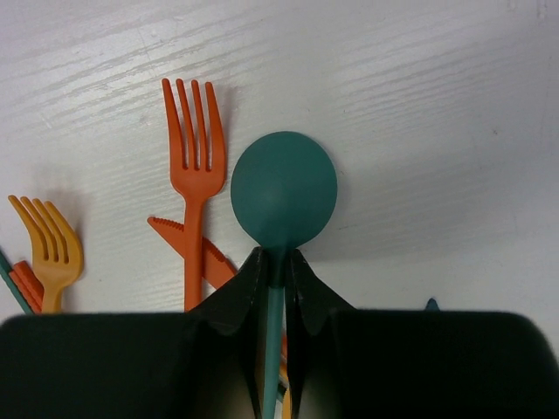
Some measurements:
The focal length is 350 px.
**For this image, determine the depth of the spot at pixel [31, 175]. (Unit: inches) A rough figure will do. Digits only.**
6

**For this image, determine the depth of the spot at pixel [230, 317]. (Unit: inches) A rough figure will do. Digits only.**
3

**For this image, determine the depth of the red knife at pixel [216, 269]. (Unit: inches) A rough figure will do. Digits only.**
6

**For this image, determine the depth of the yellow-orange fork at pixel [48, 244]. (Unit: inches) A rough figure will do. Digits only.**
6

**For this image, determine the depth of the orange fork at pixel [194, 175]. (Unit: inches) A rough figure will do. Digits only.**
6

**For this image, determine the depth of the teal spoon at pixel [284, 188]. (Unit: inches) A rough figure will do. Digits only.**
5

